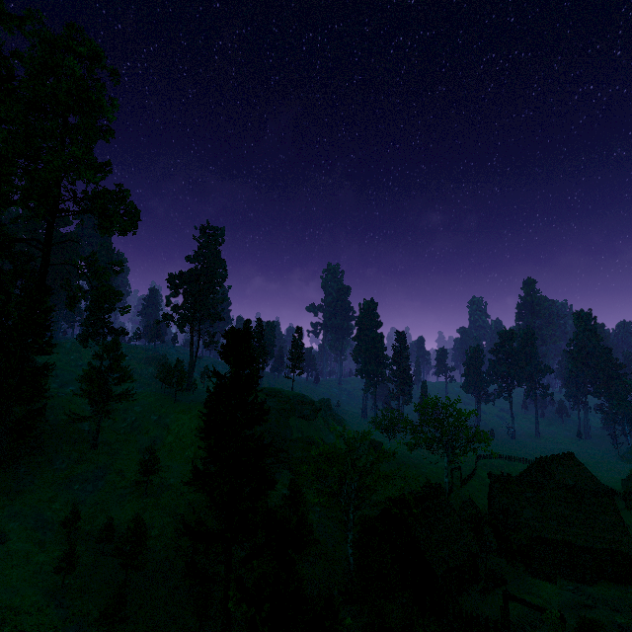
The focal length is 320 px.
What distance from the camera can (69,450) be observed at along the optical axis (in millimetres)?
45562

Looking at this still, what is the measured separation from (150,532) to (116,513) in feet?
18.5

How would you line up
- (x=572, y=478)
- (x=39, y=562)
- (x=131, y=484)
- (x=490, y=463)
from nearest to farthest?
(x=39, y=562)
(x=131, y=484)
(x=572, y=478)
(x=490, y=463)

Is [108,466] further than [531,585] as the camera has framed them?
Yes

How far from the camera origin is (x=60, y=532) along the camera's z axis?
34281 mm

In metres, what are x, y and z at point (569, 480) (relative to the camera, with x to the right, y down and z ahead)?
(42.48, 27.58, 53.00)

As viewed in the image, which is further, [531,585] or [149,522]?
[149,522]

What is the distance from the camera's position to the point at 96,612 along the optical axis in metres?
26.1

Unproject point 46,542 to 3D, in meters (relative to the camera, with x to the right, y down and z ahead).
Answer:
(-27.38, 23.06, 32.16)

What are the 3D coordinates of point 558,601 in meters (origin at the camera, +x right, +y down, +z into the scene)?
(22.45, 26.48, 29.27)

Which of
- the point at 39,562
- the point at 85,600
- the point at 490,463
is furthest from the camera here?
the point at 490,463

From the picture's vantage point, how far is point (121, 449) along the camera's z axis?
49.9 metres

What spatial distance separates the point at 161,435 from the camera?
180 ft

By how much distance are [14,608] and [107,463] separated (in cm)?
2159

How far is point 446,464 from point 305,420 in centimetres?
3143

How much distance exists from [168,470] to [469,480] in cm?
5406

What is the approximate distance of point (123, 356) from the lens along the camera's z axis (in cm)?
5084

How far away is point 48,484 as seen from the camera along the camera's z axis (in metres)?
39.3

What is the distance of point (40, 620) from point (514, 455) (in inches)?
3504

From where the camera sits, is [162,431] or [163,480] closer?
[163,480]

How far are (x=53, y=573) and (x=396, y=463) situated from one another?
185 ft

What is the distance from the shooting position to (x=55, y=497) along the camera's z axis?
38.0 m

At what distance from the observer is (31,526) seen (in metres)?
33.3
